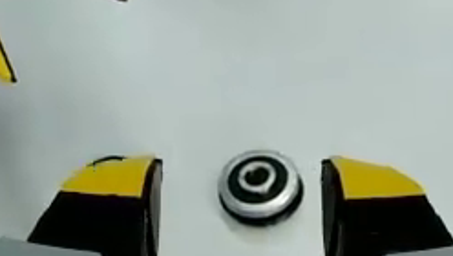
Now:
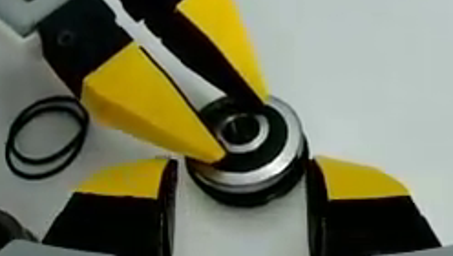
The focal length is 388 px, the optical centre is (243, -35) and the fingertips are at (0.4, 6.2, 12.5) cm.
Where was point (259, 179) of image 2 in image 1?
[271, 207]
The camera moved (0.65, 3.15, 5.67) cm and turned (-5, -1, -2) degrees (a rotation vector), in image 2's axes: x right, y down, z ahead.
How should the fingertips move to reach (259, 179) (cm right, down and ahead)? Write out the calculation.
In image 1: (271, 207)
Lens distortion: too large to triangulate
Depth ≈ 10.7 cm
Right of the camera ≈ 0.5 cm
Down from the camera ≈ 6.6 cm
Offset = (right, down, depth) − fingertips = (0.5, 6.6, 10.7) − (0.4, 6.2, 12.5) = (0.1, 0.4, -1.8) cm
Would closing now pinch that exact spot? yes
